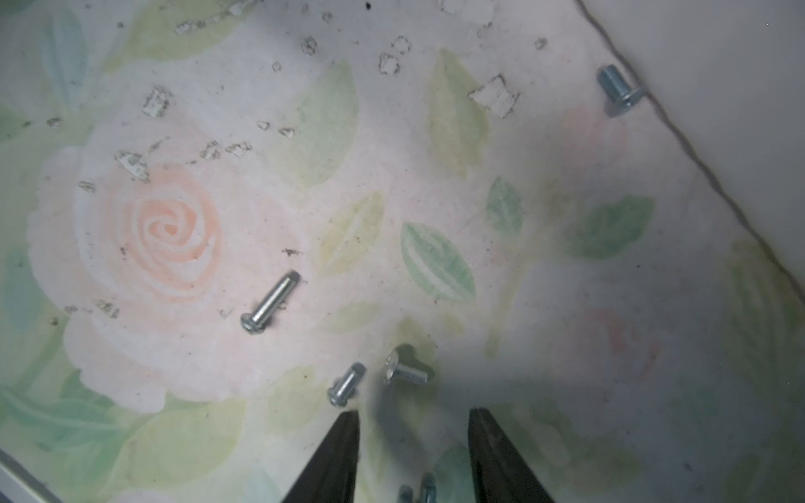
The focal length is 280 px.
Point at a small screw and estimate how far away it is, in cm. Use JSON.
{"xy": [346, 386], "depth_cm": 11.1}
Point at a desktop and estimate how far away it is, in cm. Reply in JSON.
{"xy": [567, 305], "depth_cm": 11.0}
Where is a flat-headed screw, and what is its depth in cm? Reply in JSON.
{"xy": [407, 369], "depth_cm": 11.1}
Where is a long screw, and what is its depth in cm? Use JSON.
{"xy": [270, 302], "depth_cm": 10.9}
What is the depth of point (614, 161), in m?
0.109
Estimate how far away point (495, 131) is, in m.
0.110
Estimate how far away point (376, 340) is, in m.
0.112
